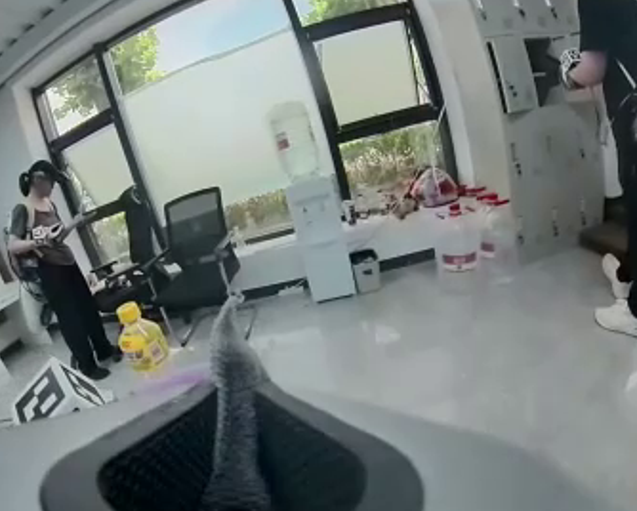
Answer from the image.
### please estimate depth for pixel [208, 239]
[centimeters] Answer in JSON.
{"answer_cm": 188.5}

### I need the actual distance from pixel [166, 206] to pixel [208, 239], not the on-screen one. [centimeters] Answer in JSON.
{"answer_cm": 47.9}

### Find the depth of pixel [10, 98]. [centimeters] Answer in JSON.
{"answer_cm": 152.5}

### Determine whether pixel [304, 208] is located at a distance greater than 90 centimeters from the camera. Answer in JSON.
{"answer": true}

